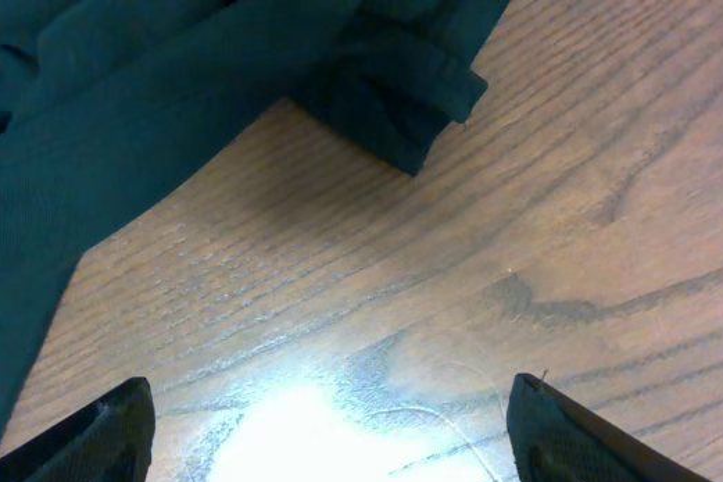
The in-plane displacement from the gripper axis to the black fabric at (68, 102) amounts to 11.7 centimetres to the left and 4.7 centimetres up.
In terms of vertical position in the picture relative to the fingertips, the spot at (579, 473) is further down.
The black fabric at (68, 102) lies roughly 18.5 centimetres from the fingertips.
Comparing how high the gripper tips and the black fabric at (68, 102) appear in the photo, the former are lower.
